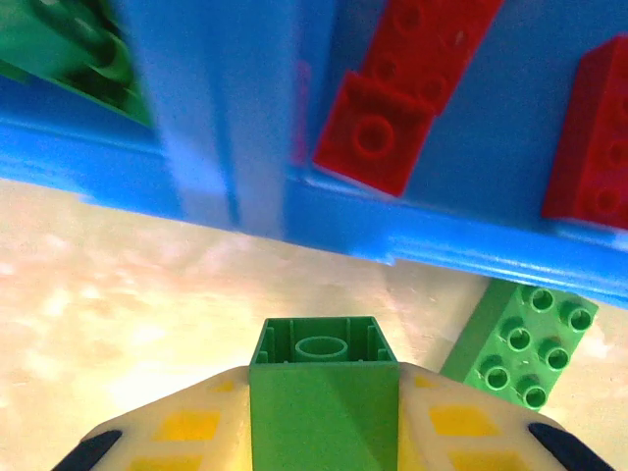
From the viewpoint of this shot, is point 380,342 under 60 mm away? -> No
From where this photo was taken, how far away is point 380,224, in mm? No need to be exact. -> ~99 mm
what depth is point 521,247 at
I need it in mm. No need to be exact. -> ~101 mm
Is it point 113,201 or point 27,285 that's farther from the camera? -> Point 27,285
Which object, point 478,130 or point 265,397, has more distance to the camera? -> Point 478,130
